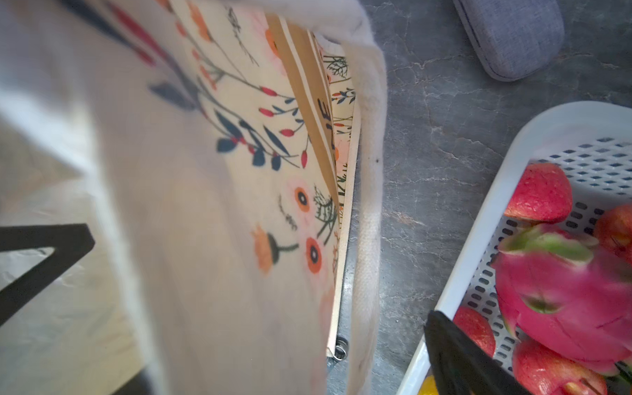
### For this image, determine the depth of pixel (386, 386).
0.311 m

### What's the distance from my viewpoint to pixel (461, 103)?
0.248 m

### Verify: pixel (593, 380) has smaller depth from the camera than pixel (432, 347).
No

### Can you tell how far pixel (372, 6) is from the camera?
0.261 m

